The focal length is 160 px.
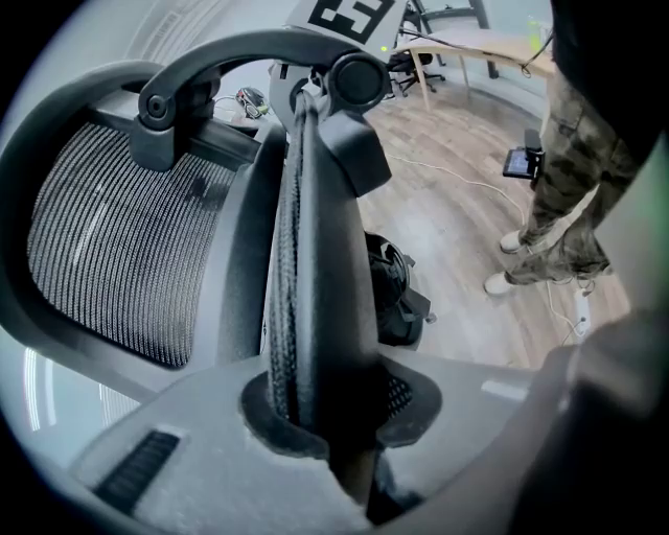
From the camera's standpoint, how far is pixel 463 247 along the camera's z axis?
0.808 m

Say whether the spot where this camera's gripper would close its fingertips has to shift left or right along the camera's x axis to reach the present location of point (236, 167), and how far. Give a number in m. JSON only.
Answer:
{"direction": "left", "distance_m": 0.155}

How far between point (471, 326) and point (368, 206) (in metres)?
1.151

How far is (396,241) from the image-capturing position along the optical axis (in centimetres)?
107.6

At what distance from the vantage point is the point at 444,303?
0.804m

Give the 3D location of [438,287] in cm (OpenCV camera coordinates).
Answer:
(61.5, 12.9, 84.7)

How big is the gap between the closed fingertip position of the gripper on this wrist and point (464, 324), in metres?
0.967

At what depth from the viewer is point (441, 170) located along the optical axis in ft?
3.213

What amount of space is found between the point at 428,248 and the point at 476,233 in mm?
323

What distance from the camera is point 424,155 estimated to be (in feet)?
3.571

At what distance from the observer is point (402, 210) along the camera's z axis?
1.103m

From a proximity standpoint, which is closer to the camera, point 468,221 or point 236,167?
point 236,167

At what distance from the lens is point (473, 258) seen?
2.501 feet

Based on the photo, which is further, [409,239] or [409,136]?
[409,136]

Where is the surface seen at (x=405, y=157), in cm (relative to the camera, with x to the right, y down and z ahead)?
(62.7, -99.5, 120.1)

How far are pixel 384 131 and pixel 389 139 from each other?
221 millimetres

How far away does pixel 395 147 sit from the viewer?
1285mm

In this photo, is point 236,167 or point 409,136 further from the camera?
point 409,136

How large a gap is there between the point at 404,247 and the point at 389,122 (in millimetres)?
1629

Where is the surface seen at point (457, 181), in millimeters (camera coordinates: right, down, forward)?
(878, -618, 895)

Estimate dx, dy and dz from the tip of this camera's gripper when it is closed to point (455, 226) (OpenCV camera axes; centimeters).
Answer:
(76.0, -31.3, 75.1)

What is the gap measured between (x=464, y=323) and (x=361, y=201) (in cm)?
121.8

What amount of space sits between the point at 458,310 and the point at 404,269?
2.315ft

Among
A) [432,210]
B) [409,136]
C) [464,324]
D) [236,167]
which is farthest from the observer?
[409,136]

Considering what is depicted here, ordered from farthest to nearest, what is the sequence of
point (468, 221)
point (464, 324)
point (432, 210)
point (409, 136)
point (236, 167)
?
point (409, 136), point (432, 210), point (468, 221), point (464, 324), point (236, 167)

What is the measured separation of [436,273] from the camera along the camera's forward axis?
0.875 metres

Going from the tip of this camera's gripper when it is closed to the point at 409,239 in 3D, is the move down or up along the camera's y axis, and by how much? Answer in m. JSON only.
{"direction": "up", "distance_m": 0.238}
